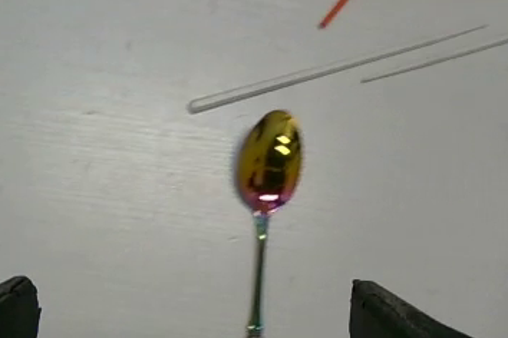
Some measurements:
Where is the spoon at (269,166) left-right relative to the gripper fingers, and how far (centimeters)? right 4.0
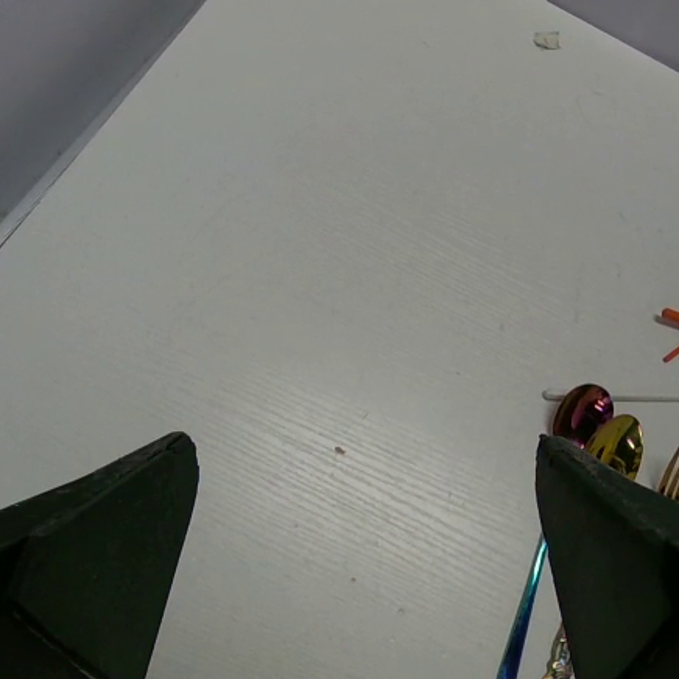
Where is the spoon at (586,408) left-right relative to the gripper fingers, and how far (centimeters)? right 14.1
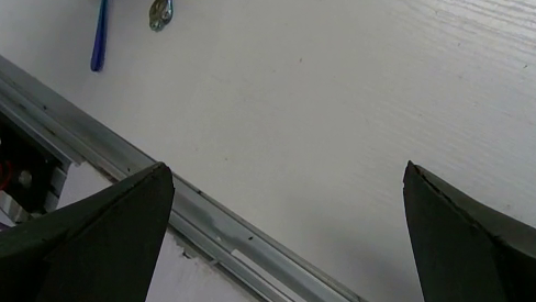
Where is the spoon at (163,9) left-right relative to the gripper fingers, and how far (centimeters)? left 12.1
